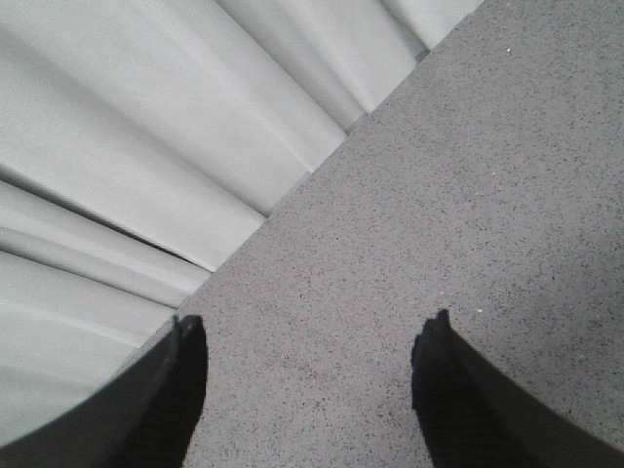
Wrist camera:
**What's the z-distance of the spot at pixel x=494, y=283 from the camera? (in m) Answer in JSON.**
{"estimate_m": 0.46}

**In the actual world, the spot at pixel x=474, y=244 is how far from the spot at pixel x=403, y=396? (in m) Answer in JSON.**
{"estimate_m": 0.16}

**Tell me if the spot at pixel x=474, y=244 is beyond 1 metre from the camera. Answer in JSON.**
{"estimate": false}

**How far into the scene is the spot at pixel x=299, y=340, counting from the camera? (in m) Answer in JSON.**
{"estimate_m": 0.54}

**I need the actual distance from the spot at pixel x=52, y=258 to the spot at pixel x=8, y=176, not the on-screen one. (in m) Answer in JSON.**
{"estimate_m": 0.12}

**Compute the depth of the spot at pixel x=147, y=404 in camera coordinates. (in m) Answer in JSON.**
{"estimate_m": 0.08}

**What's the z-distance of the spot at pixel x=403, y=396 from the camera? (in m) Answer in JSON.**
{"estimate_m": 0.45}

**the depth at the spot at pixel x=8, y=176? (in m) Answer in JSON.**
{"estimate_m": 0.46}

